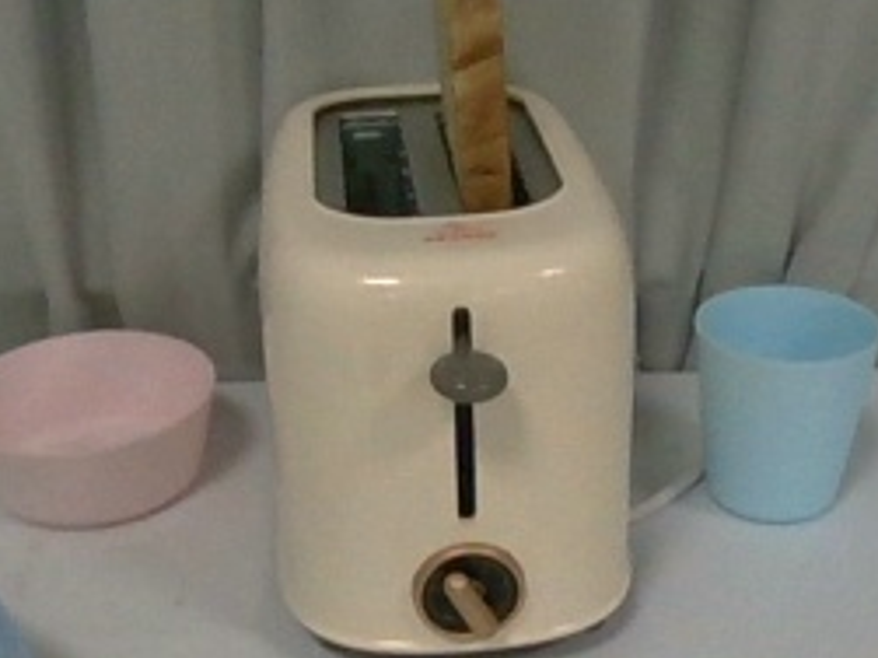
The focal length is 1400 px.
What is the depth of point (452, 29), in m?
0.489
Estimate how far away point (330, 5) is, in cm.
60.7
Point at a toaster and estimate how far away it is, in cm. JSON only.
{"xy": [449, 348], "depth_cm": 44.8}
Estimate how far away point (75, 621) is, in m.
0.557
